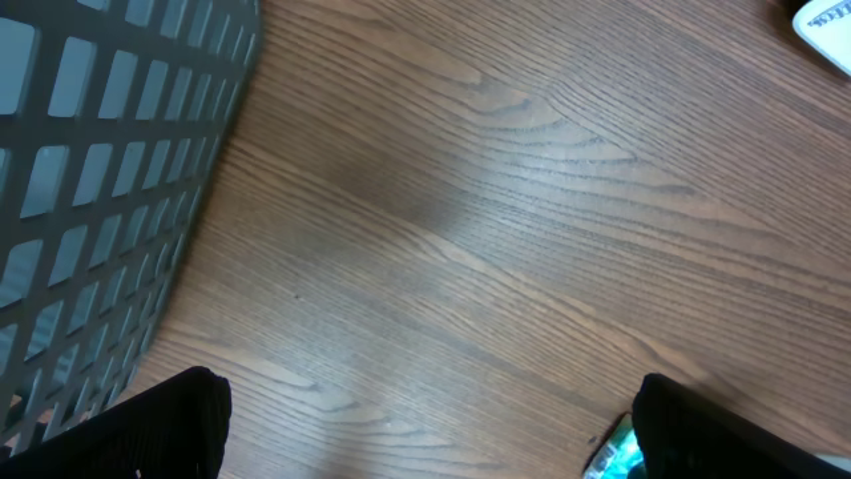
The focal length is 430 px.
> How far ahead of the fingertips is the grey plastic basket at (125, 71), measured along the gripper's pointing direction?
101 mm
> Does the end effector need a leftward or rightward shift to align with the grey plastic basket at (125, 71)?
Left
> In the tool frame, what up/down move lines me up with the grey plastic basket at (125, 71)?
Up by 59 mm
